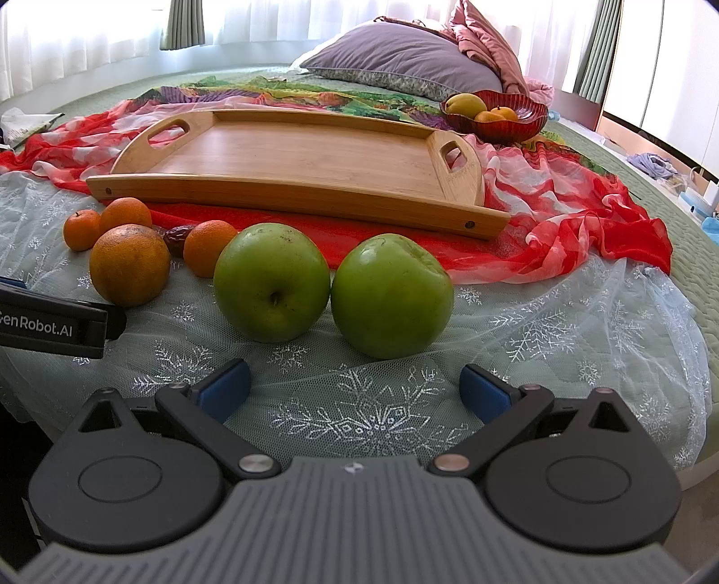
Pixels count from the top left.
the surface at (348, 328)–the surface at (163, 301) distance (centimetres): 10.6
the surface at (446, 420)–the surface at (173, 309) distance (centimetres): 14.8
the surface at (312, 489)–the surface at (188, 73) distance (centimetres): 181.6
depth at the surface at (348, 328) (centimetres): 14.7
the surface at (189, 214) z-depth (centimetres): 23.3
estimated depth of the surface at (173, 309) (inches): 6.4
